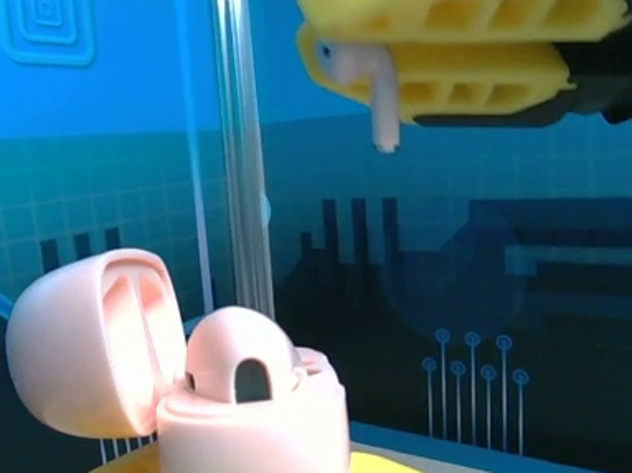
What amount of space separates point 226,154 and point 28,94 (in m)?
0.302

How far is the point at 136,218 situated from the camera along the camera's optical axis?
75.0cm

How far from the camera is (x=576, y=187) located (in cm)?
68.8

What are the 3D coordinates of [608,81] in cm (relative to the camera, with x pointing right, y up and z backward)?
(6.9, 3.7, -15.9)

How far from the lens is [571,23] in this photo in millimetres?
136

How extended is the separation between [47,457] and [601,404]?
23.35 inches

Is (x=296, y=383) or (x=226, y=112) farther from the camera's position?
(x=226, y=112)

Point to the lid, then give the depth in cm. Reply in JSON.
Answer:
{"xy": [86, 338], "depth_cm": 6.5}

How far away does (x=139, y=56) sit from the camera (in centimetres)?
75.3

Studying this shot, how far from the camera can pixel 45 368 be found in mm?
68

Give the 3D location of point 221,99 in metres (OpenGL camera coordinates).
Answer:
(-0.128, 0.185, -0.867)

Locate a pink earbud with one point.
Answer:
(380, 106)

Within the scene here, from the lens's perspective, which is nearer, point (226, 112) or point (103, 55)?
point (103, 55)

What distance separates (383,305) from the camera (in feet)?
2.716

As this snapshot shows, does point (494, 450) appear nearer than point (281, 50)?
Yes

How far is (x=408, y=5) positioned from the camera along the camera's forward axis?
12.7 centimetres

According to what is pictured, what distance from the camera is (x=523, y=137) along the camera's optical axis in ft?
2.320

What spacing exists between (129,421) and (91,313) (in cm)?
1.3

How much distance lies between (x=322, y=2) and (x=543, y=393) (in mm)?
692
